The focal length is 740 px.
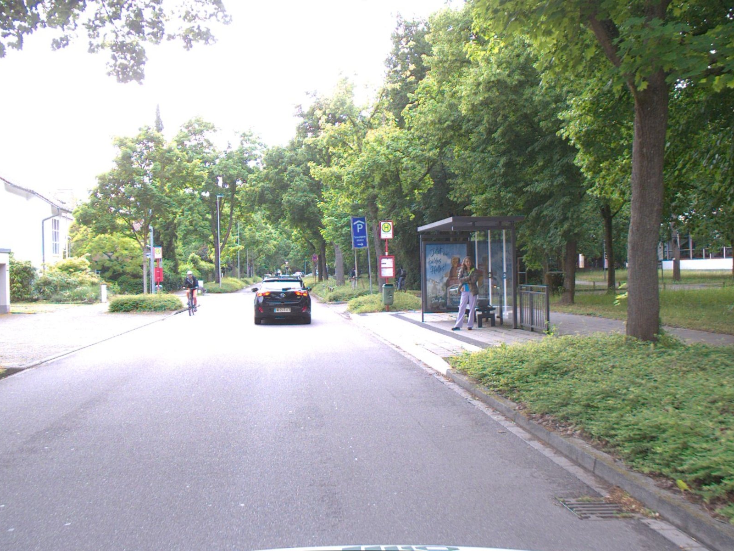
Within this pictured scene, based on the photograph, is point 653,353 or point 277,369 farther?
point 277,369

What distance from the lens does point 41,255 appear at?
44.7m

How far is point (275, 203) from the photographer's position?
52.8 meters

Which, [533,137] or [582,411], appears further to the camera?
[533,137]

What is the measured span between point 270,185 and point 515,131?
91.0 ft

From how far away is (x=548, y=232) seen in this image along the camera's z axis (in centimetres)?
2532

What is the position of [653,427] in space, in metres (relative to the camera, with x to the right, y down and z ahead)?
(2.11, 1.07, 5.49)

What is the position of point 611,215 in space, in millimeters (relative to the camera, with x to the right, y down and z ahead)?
(10182, -2394, 30957)

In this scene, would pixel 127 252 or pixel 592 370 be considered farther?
pixel 127 252

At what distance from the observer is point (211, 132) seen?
230 ft

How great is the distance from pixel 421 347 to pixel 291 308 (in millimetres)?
9351

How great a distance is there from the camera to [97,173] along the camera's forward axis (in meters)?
34.5

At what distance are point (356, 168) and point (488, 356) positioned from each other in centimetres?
1758

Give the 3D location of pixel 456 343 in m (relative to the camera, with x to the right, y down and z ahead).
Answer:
(1.68, 1.21, 13.92)

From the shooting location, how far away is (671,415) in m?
5.23

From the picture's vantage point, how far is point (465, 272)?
56.5 feet

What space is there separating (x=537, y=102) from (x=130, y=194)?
59.8ft

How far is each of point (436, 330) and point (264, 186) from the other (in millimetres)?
35820

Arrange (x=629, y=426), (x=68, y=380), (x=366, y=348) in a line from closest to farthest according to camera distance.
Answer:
(x=629, y=426), (x=68, y=380), (x=366, y=348)

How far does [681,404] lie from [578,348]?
2.79 m

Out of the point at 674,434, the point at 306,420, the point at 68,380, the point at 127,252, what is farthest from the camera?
the point at 127,252

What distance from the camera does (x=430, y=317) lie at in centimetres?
2146

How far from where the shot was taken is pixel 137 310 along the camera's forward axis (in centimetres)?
3221
